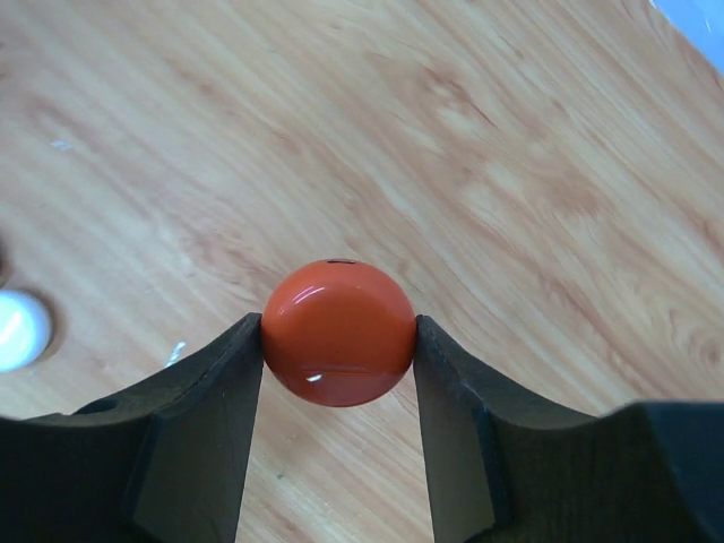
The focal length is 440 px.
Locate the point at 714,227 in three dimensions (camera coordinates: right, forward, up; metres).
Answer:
(0.261, 0.320, 0.030)

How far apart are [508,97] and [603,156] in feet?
0.27

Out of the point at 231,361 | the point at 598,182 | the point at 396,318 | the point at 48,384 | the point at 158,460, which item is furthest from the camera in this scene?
the point at 598,182

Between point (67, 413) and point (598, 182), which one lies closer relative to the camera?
point (67, 413)

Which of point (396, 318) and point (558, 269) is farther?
point (558, 269)

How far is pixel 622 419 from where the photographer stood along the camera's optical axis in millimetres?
39

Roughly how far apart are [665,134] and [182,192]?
0.34 m

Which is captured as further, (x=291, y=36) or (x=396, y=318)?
(x=291, y=36)

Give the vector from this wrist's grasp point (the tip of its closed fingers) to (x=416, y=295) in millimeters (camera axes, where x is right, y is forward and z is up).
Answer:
(46, 155, 1)

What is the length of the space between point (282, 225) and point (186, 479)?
0.746 ft

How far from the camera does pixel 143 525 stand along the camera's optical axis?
0.07m

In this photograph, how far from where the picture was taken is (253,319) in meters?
0.14

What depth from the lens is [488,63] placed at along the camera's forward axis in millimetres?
303

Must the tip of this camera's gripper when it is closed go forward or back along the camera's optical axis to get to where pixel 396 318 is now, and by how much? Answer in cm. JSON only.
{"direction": "back", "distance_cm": 1.9}

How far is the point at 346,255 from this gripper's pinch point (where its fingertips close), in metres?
0.15

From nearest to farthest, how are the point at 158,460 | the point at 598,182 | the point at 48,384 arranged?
the point at 158,460, the point at 48,384, the point at 598,182

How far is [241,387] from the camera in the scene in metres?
0.12

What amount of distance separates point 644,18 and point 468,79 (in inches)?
5.39

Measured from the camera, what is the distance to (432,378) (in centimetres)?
11.1

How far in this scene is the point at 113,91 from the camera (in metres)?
0.28

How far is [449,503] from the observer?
93 millimetres

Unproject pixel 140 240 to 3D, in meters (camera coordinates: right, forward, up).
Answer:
(-0.143, 0.288, 0.019)

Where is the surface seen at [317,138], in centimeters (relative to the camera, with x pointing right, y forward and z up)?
(-2.8, 29.5, 8.7)

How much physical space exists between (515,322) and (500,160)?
0.376 feet

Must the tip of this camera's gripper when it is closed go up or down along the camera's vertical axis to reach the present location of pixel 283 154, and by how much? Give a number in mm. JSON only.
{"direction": "up", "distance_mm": 96}

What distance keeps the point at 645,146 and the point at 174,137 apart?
32.9 centimetres

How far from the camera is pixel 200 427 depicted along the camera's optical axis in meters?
0.09
